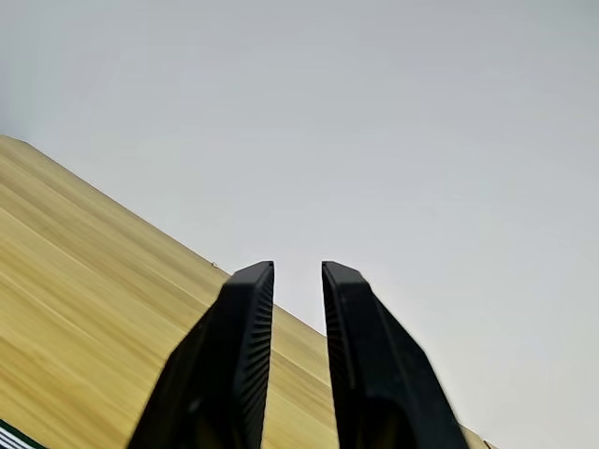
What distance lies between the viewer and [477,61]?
643mm

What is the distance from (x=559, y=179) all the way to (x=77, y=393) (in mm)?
935

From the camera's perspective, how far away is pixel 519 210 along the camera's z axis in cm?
66.8

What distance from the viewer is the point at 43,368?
0.910 feet

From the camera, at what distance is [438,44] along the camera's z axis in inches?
25.70

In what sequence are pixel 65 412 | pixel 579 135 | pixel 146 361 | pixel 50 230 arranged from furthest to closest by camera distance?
pixel 579 135 > pixel 50 230 > pixel 146 361 > pixel 65 412

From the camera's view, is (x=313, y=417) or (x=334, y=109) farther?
(x=334, y=109)

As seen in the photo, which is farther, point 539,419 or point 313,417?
point 539,419

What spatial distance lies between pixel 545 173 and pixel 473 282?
29.6 cm

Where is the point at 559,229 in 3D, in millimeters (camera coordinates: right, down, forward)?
(602, -27, 658)

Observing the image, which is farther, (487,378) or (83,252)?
(487,378)

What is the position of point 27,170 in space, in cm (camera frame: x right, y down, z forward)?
(-66.5, -17.3, 68.6)

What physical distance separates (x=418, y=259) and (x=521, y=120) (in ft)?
1.274

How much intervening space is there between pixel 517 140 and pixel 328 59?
48.1cm

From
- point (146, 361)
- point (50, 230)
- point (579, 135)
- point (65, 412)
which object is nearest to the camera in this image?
point (65, 412)

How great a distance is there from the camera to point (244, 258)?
802 millimetres

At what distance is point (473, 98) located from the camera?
0.656m

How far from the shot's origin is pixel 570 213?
2.129ft

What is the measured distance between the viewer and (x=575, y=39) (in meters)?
0.600

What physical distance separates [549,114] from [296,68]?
1.954ft

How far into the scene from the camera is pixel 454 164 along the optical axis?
68.1 centimetres

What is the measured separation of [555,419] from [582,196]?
0.558 m

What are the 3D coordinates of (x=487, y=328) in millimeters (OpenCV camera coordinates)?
(467, 219, 712)
